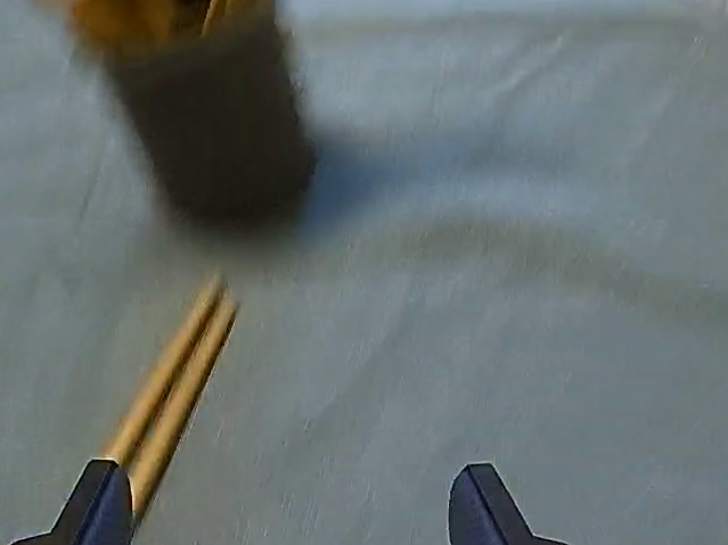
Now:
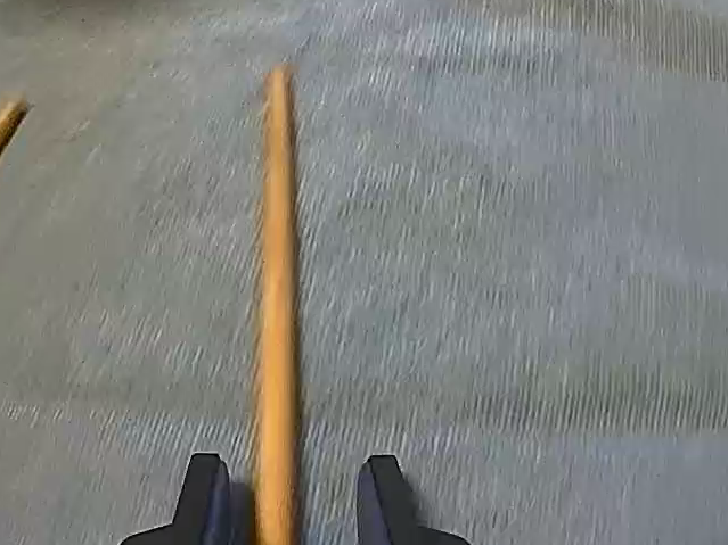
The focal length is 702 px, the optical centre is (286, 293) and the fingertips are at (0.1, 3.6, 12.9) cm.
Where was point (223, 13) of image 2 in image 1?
[343, 280]
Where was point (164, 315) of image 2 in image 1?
[310, 530]
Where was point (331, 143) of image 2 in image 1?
[430, 395]
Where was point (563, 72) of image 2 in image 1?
[603, 335]
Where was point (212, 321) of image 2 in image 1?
[344, 536]
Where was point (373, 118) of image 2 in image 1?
[461, 374]
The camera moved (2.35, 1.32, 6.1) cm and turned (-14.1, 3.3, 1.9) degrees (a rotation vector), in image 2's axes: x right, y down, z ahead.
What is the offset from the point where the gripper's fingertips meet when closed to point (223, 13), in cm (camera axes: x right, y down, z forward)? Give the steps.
In image 1: (343, 280)
Lens distortion: too large to triangulate
Estimated depth ≈ 18.9 cm
Right of the camera ≈ -1.8 cm
Down from the camera ≈ -8.0 cm
From the fingertips = (right, down, depth) − fingertips = (-1.8, -8.0, 18.9) − (0.1, 3.6, 12.9) = (-1.9, -11.6, 6.0) cm
If I closed now, would that point be between the fingertips? no
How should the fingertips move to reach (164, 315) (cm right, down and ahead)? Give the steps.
In image 1: (310, 530)
Lens distortion: small
Corrected for the turn = (310, 530) rotated by (14.1, -3.3, -1.9) degrees = (274, 349)
Disparity in x = 274 − 164 = 110 px
Pixels from centre = 274 − 286 = -12 px
Depth = (focal length × move right − pixels from centre × move ahead) / disparity = (702 × 2.35 − (-12) × 6.1) / 110 = (1649.7 − (-73.2)) / 110 = 1722.9 / 110 = 15.7 cm
Right of the camera = (x − centre x) × depth / focal length = (164 − 286) × 15.7 / 702 = -2.7 cm
Down from the camera = (y − centre y) × depth / focal length = (315 − 293) × 15.7 / 702 = 0.5 cm
From the fingertips = (right, down, depth) − fingertips = (-2.7, 0.5, 15.7) − (0.1, 3.6, 12.9) = (-2.8, -3.1, 2.8) cm
If I closed now, would that point be between the fingertips? no
